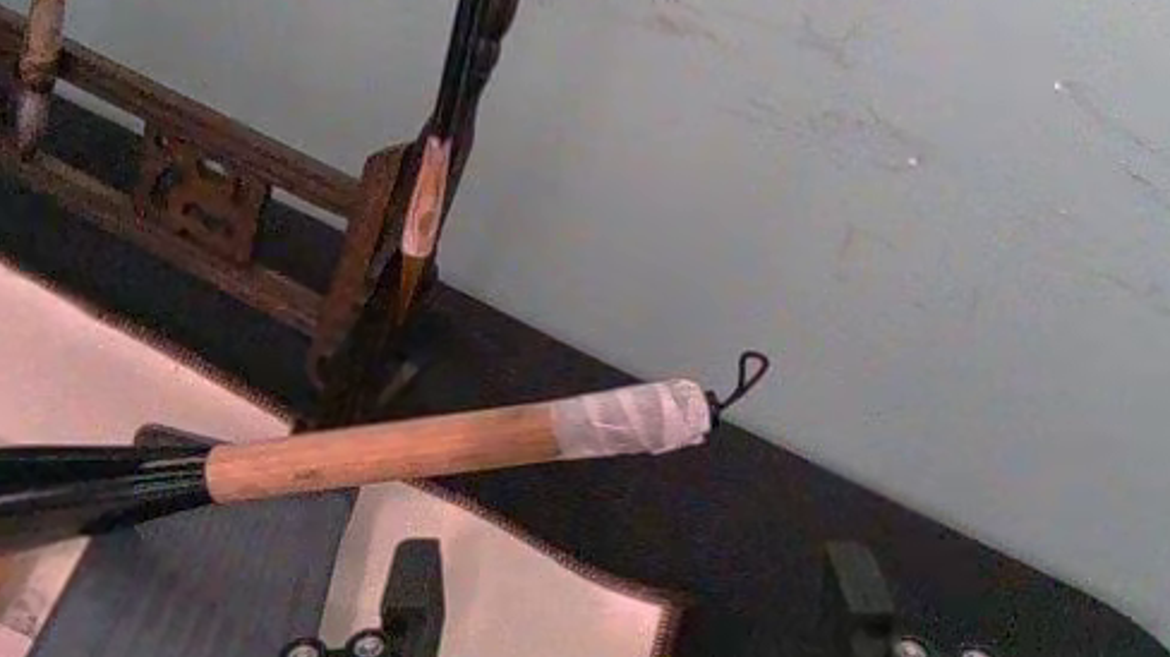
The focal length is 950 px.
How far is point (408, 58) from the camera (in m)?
0.465
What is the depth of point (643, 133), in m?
0.446
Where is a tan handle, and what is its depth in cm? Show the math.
Pixel: (655, 416)
Endpoints: (208, 470), (708, 411)
Apparent size = √((708 - 208)² + (470 - 411)²) = 503 px
True size ≈ 11.5 cm
Distance = focal length × true size / apparent size = 950 × 11.5 / 503 = 21.7 cm
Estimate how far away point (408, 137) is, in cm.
48.0
